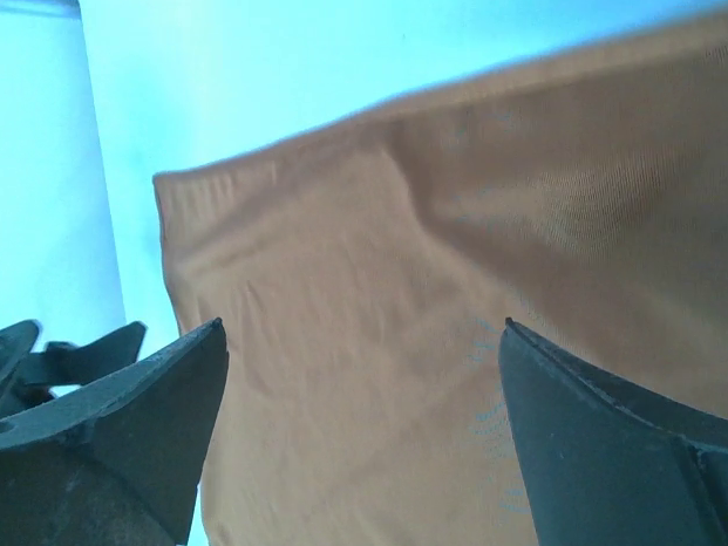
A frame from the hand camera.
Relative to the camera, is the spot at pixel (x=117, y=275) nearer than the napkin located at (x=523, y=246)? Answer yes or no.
No.
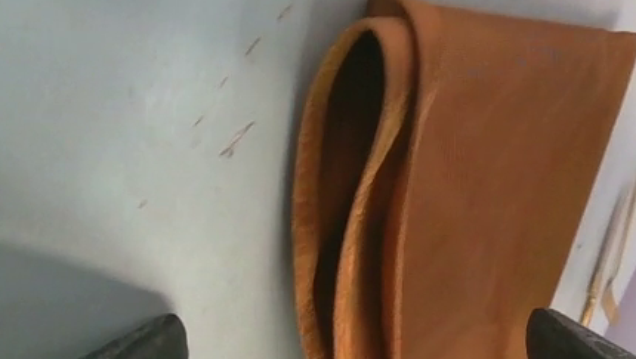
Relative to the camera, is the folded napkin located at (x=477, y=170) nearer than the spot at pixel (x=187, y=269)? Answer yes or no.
No.
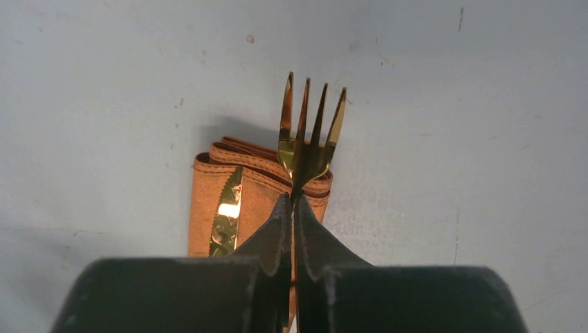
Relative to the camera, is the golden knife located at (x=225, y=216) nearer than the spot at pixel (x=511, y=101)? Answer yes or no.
No.
